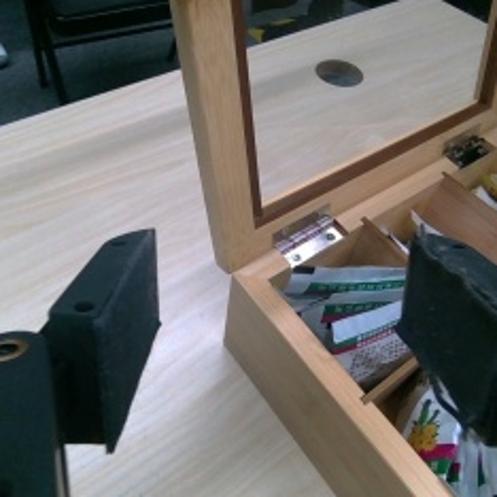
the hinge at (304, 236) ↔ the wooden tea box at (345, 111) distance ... 0.066m
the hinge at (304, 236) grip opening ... 0.018m
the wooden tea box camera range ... 0.231m
